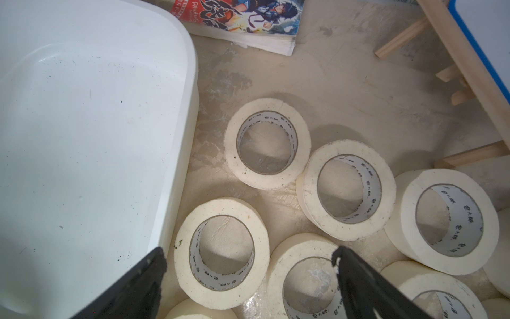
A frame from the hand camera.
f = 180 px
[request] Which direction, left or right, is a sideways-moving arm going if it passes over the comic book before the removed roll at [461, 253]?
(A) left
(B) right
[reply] (B)
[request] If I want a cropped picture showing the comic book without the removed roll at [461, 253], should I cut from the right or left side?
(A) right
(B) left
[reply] (A)
